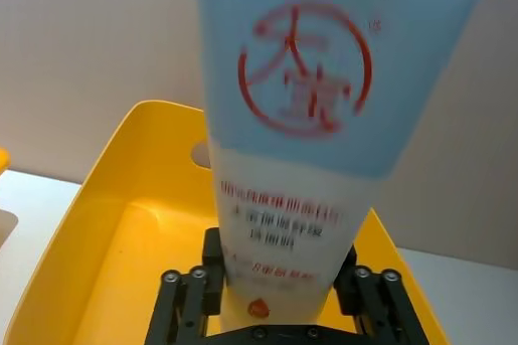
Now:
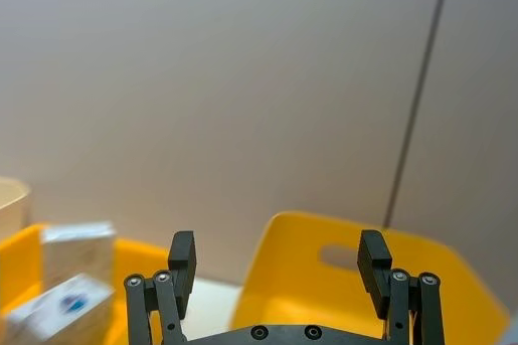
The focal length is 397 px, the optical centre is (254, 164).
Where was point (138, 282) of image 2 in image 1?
on the gripper
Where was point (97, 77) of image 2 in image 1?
out of view
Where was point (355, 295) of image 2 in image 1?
hidden
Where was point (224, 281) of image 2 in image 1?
[75, 179]
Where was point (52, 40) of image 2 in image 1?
out of view
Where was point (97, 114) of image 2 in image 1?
out of view
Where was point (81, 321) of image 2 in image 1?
out of view
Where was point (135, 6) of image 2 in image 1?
out of view
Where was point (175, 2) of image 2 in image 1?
out of view
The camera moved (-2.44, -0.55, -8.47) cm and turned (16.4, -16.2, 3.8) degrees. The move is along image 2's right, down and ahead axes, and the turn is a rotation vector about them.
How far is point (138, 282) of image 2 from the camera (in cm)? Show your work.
Match in image 1: it moves with the camera, so can't triangulate
Depth ≈ 14.7 cm
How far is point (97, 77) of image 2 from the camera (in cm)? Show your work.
Match in image 1: out of view, so can't triangulate
Depth ≈ 47.7 cm
